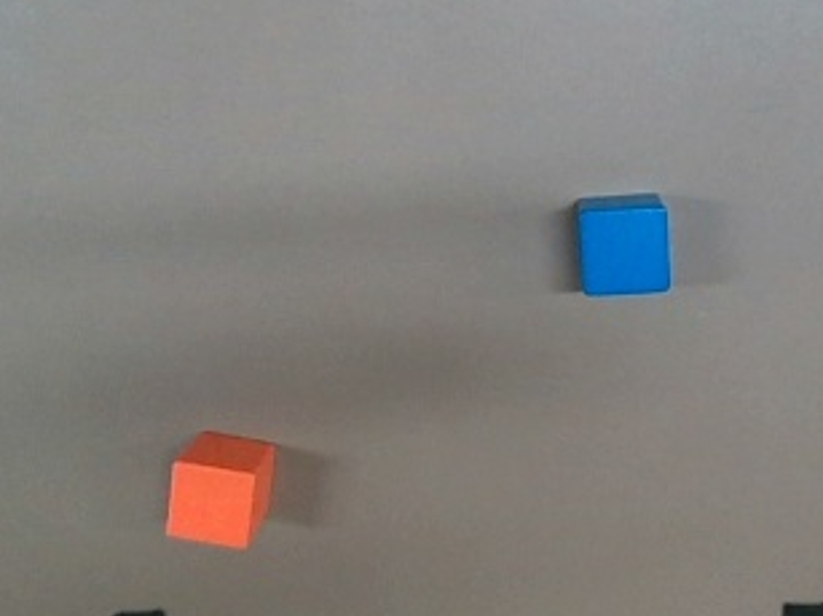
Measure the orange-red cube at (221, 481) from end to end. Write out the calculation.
True size ≈ 6.5 cm
Endpoints: (211, 541), (229, 435)
Size in pixels = sqrt((229 - 211)^2 + (541 - 435)^2) = 108 px
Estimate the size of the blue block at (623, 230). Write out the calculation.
True size ≈ 5.5 cm
Endpoints: (621, 195), (627, 292)
Size in pixels = sqrt((627 - 621)^2 + (292 - 195)^2) = 97 px
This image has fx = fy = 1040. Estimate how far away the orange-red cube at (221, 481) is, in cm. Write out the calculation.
Depth = focal length * true size / size in pixels = 1040 * 6.5 / 108 = 62.6 cm
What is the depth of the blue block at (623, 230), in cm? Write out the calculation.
Depth = focal length * true size / size in pixels = 1040 * 5.5 / 97 = 59.0 cm
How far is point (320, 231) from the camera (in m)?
0.633
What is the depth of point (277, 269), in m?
0.638
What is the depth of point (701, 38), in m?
0.604
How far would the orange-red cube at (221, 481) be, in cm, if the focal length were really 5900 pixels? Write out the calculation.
Depth = focal length * true size / size in pixels = 5900 * 6.5 / 108 = 355.1 cm
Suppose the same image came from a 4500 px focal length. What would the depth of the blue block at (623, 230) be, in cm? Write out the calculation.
Depth = focal length * true size / size in pixels = 4500 * 5.5 / 97 = 255.2 cm
